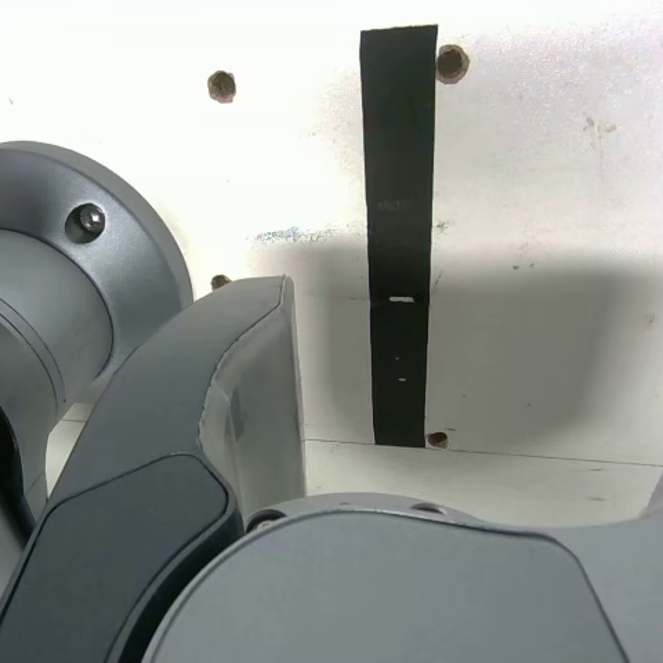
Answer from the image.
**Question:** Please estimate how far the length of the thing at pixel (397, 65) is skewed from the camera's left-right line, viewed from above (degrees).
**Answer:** 86

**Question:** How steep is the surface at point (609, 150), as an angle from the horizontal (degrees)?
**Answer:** 0

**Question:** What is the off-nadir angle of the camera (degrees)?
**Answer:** 34

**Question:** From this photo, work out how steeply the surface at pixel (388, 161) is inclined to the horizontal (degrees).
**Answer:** 0

